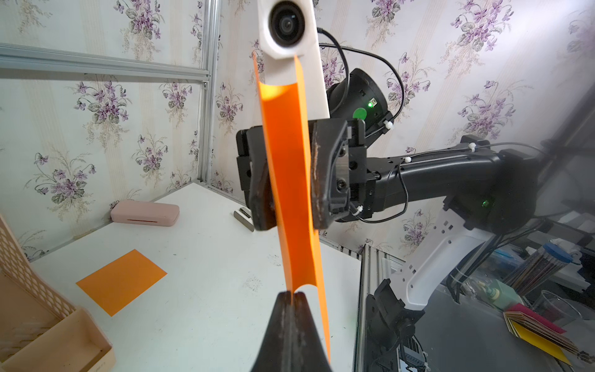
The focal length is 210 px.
As the crow flies, point [312, 45] to the separate flat orange sheet at [121, 281] is 58.9 centimeters.
Seen from the camera, the separate flat orange sheet at [121, 281] lies at a depth of 46.3 centimeters.
The depth at point [184, 293] is 47.4 centimeters.
The depth of the pale pink oblong case at [144, 217] is 60.4 centimeters.
Between point [358, 136] and point [524, 32], the lens is nearest to point [358, 136].
